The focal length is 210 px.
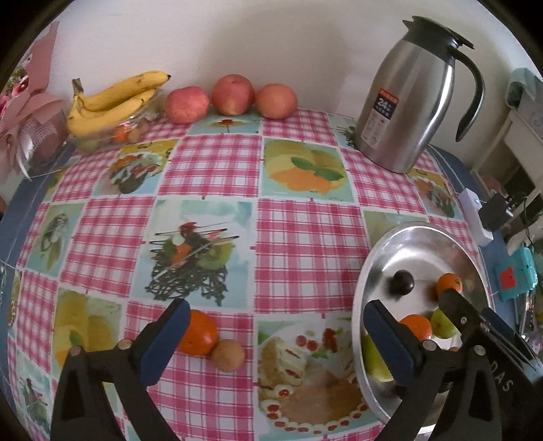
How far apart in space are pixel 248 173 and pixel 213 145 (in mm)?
79

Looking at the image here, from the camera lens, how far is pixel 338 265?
7.89 inches

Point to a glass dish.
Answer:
[101, 139]

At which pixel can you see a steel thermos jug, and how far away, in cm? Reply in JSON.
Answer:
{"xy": [407, 109], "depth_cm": 20.3}

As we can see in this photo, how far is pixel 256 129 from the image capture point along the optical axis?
298mm

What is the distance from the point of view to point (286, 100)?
288 mm

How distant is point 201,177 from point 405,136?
0.960 ft

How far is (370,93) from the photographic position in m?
0.242

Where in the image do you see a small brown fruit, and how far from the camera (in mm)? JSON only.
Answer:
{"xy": [228, 355], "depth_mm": 132}

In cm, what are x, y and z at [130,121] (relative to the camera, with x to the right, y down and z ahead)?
(-22.8, -18.6, 23.0)

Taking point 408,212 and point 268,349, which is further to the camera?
point 408,212

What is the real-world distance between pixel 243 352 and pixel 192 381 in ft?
0.180

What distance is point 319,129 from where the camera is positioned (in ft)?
1.062

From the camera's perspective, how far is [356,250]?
0.693 ft

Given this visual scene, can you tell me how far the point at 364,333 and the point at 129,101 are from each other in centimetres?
45.4

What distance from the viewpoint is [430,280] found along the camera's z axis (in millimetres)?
201

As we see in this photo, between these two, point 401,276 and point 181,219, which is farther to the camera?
point 181,219

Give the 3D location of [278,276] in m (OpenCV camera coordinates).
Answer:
(0.003, 0.034, 0.189)

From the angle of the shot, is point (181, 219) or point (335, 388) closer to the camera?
point (335, 388)

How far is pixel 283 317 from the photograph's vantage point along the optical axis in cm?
17.1

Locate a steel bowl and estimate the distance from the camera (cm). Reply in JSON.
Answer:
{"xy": [420, 237], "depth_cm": 20.4}
